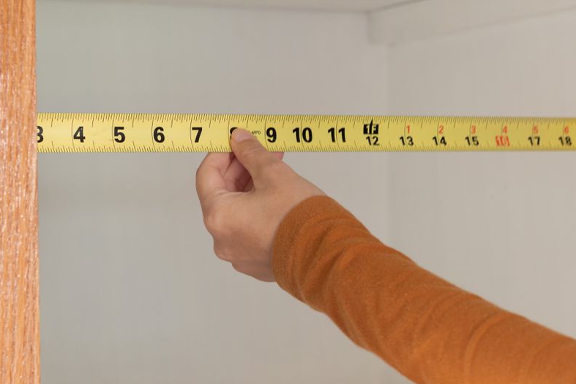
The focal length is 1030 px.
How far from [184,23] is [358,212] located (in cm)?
48

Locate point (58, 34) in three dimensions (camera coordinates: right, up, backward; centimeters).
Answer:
(-38, 26, -172)

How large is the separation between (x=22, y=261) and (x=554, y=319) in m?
1.06

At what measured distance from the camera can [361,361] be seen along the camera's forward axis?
6.23ft

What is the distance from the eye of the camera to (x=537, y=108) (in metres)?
1.64

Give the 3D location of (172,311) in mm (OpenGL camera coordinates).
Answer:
(-199, -207, -1787)

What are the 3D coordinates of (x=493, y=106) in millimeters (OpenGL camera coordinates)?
(349, 145, -1723)

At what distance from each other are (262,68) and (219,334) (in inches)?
18.7

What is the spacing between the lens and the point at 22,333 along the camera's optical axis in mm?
787

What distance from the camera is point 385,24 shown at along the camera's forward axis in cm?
186

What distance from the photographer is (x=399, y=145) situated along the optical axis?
999mm

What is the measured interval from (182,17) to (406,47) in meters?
0.42

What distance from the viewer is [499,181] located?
5.67 ft

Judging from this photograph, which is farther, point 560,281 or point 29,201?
point 560,281

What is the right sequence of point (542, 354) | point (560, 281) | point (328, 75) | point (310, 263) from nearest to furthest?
point (542, 354) → point (310, 263) → point (560, 281) → point (328, 75)

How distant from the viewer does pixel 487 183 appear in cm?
175

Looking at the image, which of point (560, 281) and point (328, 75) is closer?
point (560, 281)

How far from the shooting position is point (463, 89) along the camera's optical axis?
1.77 meters

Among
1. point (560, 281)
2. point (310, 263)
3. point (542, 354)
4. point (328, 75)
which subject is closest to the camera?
point (542, 354)

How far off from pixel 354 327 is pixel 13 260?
266 mm

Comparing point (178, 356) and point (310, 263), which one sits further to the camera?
point (178, 356)

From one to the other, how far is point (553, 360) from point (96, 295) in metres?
1.22

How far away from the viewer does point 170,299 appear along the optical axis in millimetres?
1785
